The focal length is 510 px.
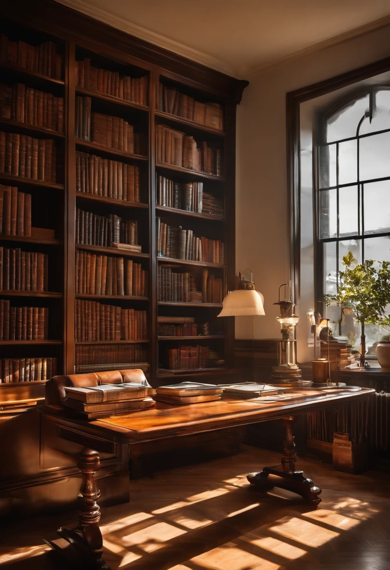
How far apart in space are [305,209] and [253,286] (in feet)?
5.30

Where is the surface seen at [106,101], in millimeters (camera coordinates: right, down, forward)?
(-697, -1444, 3992)

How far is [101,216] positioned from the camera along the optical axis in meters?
4.13

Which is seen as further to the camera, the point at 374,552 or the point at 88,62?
the point at 88,62

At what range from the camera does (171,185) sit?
443 cm

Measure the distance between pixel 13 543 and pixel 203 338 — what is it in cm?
232

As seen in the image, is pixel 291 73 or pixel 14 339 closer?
pixel 14 339

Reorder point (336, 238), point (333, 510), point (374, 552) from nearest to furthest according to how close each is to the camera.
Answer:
point (374, 552), point (333, 510), point (336, 238)

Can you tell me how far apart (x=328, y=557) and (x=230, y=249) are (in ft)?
9.52

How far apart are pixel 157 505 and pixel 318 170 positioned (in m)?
3.22

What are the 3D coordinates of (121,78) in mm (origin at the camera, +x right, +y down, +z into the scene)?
(-605, -1707, 4195)

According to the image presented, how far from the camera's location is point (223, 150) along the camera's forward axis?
16.0 ft

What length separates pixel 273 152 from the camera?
15.7ft

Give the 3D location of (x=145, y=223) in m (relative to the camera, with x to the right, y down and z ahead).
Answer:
(-0.42, -0.52, 4.25)

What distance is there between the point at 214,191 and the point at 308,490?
286 centimetres

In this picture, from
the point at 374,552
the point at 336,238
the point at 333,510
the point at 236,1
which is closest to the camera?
the point at 374,552

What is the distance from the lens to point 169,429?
202 cm

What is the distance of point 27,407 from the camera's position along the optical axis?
323cm

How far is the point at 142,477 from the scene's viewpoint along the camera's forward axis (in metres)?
3.84

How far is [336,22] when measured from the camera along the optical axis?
4098mm

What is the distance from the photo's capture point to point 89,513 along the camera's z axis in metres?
2.41

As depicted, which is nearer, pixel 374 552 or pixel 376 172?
pixel 374 552

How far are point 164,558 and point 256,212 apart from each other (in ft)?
10.6
